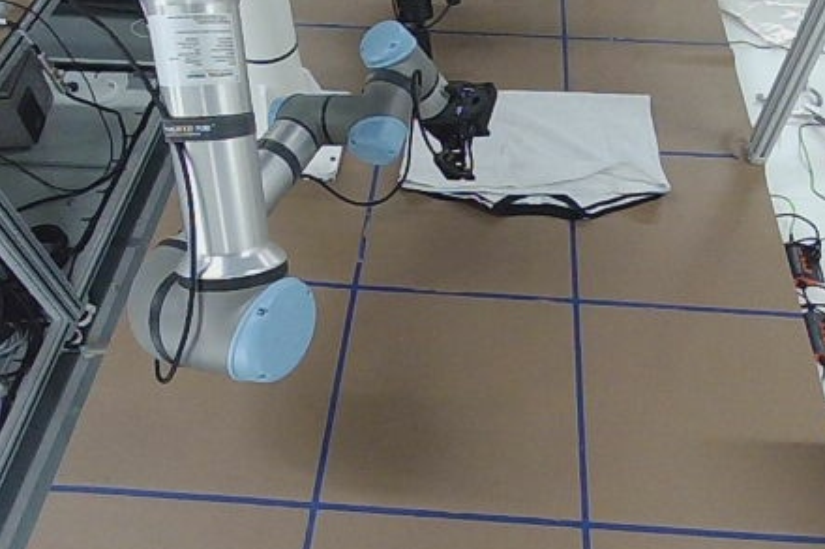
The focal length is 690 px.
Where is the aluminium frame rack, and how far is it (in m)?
(2, 238), 1.795 m
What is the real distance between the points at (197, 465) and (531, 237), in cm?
71.4
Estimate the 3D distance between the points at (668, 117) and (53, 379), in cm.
184.7
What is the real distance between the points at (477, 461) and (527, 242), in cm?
45.5
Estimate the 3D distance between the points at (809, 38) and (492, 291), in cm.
70.3
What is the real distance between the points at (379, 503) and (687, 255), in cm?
73.1
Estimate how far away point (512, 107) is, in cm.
152.2
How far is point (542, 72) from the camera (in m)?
1.621
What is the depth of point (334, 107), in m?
0.994
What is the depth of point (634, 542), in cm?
99.3
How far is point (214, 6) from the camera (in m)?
0.633
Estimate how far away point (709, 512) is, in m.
1.020
